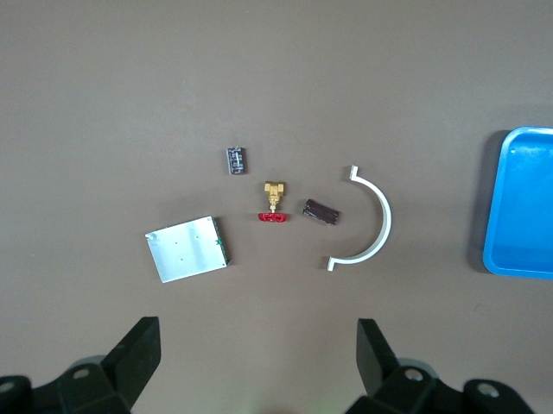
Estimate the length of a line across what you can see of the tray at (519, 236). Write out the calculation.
True span ~ 26.0 cm
Edge pixels: (518, 128), (518, 275)
Apparent span = 275 - 128 = 147 px
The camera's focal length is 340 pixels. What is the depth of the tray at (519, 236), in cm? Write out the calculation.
Depth = focal length * true span / apparent span = 340 * 26.0 / 147 = 60.1 cm
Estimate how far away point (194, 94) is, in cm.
60.9
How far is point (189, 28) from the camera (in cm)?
59.2
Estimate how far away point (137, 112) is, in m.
0.619
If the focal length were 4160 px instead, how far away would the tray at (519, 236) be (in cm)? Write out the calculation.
Depth = focal length * true span / apparent span = 4160 * 26.0 / 147 = 735.8 cm
